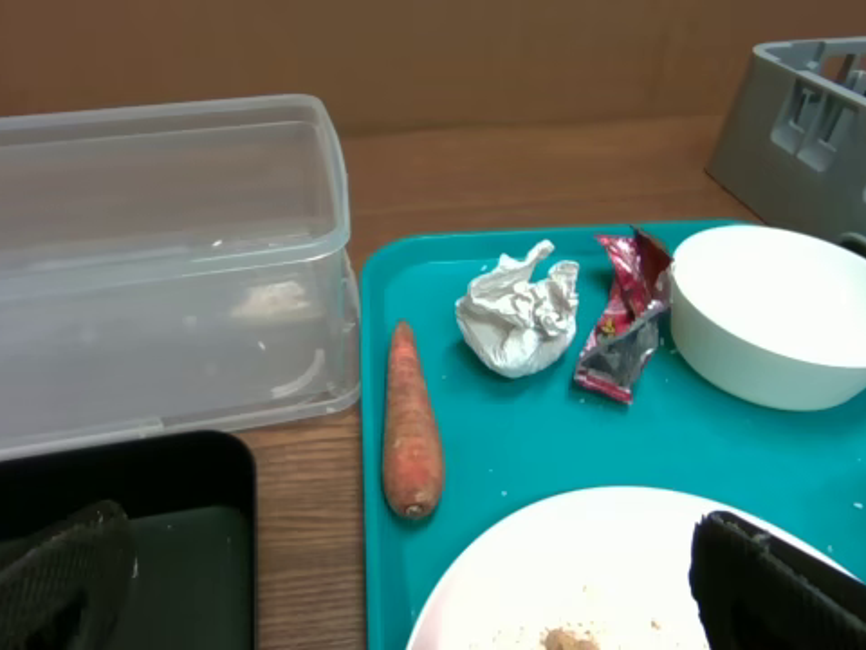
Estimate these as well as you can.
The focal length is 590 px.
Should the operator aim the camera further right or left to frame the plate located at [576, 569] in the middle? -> Right.
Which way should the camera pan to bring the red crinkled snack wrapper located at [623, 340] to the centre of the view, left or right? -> Right.
